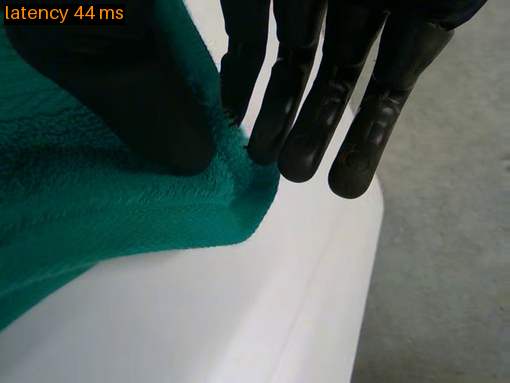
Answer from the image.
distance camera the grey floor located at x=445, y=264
662 millimetres.
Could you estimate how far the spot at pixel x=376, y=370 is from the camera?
909 millimetres.
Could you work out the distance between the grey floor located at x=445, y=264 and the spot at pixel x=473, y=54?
418 millimetres.
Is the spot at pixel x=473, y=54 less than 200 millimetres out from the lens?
No.
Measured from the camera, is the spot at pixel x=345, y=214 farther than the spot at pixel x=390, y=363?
No.
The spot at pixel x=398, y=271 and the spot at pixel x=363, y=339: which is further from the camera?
The spot at pixel x=363, y=339.
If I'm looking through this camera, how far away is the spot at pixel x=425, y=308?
737 millimetres.
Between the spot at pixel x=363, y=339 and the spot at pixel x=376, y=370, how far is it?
125 millimetres.
